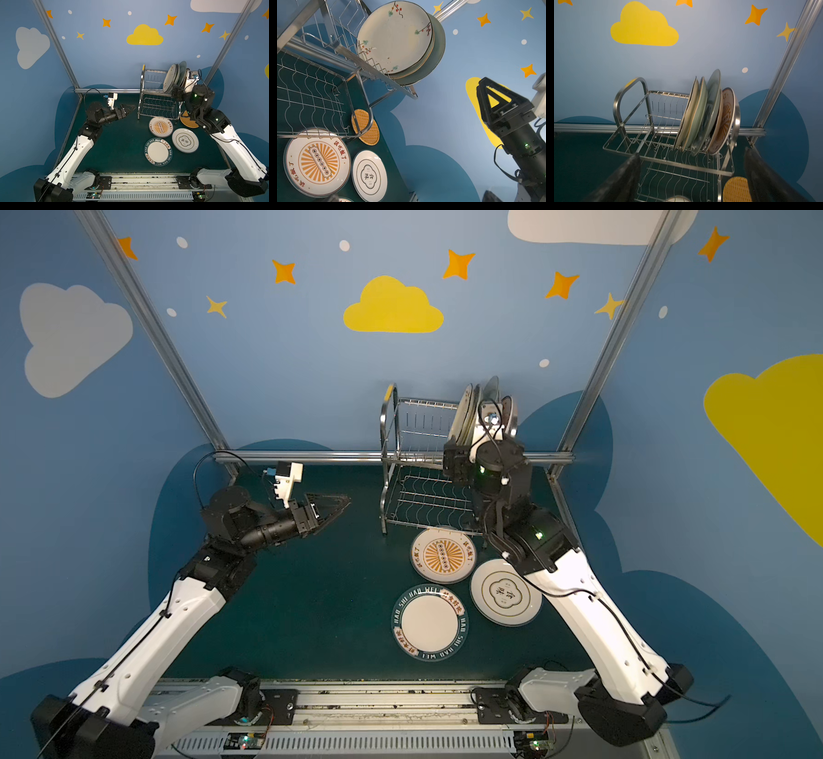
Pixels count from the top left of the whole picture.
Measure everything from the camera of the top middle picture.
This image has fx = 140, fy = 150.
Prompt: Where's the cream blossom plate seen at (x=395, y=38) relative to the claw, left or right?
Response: left

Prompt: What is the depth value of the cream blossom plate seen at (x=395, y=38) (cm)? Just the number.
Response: 35.6

